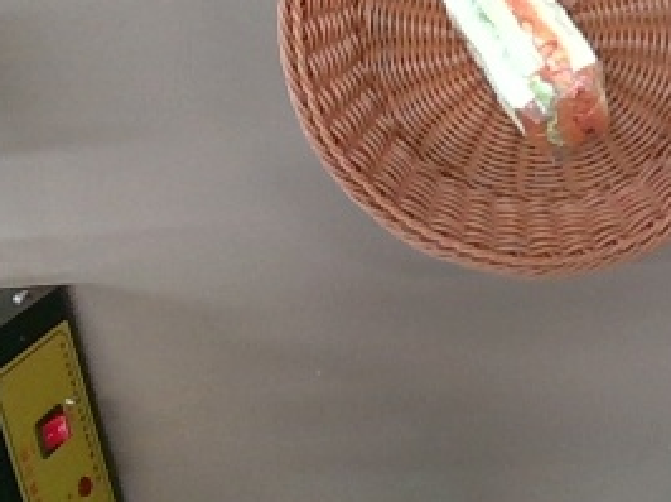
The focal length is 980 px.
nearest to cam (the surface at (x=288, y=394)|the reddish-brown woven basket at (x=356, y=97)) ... The reddish-brown woven basket at (x=356, y=97)
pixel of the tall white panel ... No tall white panel in this image
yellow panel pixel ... (x=54, y=445)
